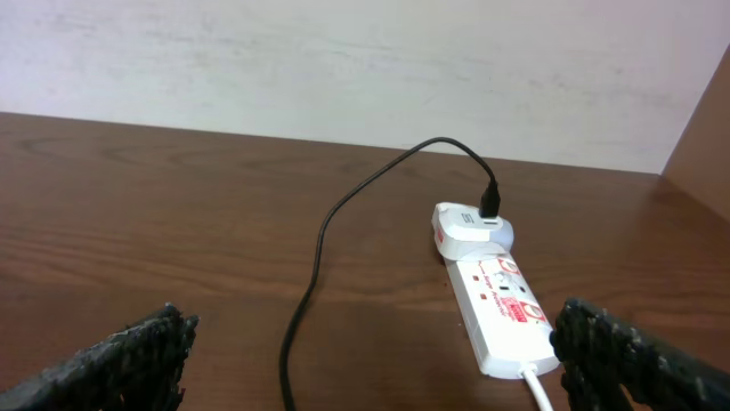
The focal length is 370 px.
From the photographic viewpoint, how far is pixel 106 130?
0.570 m

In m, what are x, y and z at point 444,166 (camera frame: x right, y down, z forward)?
(0.130, -0.060, 0.583)

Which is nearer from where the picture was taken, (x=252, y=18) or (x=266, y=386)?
(x=266, y=386)

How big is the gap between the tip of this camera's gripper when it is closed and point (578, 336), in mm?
52

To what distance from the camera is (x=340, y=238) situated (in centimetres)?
40.3

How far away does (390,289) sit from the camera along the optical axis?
13.54 inches

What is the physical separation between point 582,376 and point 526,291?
0.832 feet

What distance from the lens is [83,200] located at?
412mm

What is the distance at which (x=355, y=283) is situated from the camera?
345 millimetres

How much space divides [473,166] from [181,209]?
42.7 centimetres

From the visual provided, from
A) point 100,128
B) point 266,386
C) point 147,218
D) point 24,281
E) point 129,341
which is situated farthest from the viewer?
point 100,128

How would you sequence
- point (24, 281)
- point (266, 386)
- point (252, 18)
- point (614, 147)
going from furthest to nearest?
point (614, 147) → point (252, 18) → point (24, 281) → point (266, 386)

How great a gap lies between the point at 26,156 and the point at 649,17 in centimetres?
86.3

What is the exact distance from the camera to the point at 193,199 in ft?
1.431

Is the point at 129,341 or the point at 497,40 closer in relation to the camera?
the point at 129,341

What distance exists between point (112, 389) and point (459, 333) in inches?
11.16

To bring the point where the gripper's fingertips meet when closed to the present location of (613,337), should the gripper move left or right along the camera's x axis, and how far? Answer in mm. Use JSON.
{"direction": "right", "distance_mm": 52}

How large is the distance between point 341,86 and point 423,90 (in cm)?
12.6

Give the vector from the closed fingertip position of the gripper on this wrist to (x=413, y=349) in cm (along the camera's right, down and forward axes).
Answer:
(4.1, 8.0, 19.5)

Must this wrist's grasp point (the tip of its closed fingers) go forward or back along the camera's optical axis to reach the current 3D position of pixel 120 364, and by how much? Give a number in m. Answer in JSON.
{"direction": "back", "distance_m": 0.026}

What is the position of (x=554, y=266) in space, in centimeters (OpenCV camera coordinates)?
(20.8, 6.7, 39.6)

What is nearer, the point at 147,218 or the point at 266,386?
the point at 266,386

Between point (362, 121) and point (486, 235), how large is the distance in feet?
1.058

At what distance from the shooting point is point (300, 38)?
528mm

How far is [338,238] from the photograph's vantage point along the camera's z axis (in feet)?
1.319

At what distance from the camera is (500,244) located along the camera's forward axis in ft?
1.120

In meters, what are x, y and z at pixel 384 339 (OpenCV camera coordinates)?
(0.019, 0.108, 0.296)
